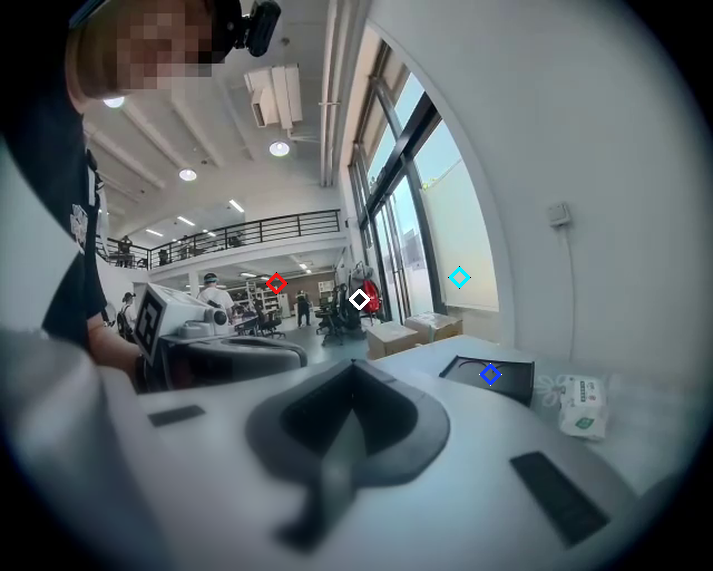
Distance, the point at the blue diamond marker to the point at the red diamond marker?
roughly 5.82 metres
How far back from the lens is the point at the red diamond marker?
roughly 5.33 metres
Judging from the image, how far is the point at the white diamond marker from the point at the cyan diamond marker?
roughly 2.12 metres
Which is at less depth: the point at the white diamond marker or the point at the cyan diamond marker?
the point at the cyan diamond marker
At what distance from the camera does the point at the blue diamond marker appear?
roughly 0.35 metres
